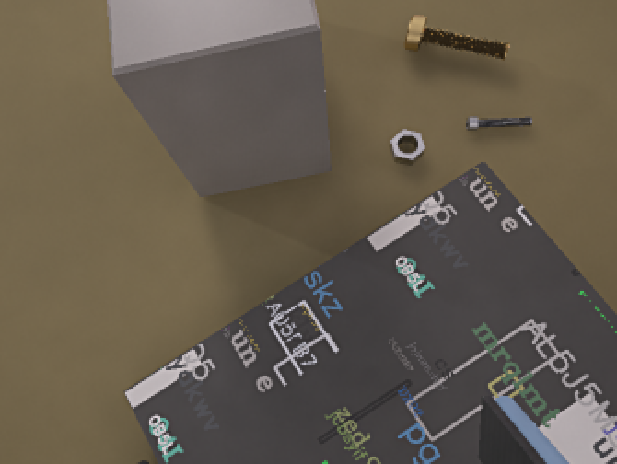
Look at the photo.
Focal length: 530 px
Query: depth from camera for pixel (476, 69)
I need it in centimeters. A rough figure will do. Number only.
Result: 25
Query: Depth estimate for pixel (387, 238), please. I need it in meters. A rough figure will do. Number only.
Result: 0.21
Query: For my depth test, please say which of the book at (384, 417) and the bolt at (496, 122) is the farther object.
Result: bolt
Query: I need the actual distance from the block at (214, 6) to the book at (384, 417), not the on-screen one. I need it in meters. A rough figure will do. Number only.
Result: 0.15
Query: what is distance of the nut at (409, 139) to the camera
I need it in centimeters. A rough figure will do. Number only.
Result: 23
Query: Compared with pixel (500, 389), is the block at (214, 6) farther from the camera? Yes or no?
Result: No.
